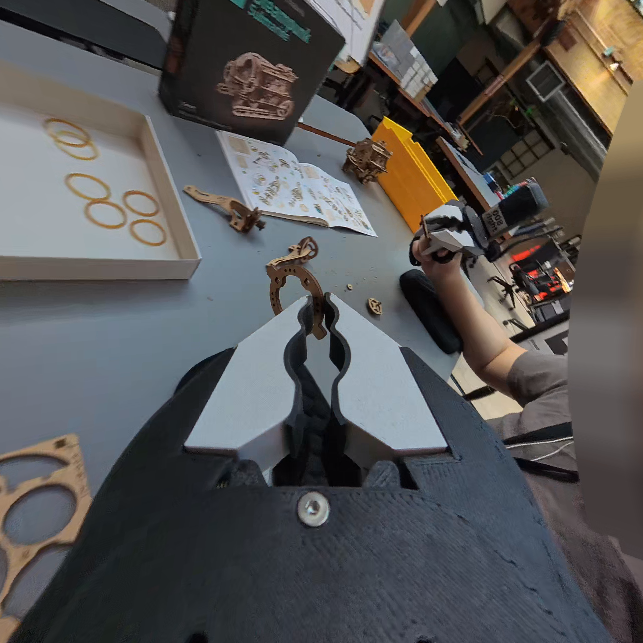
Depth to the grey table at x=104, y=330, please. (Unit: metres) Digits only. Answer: 0.190
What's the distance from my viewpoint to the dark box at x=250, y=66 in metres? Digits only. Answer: 0.327
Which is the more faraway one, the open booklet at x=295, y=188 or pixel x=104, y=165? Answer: open booklet at x=295, y=188
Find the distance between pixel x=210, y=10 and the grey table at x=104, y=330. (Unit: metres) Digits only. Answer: 0.321
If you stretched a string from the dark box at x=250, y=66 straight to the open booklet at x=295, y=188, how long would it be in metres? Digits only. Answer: 0.145
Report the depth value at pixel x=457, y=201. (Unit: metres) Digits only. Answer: 0.417
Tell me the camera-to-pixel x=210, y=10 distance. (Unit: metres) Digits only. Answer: 0.263
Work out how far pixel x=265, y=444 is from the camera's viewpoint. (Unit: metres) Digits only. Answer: 0.068
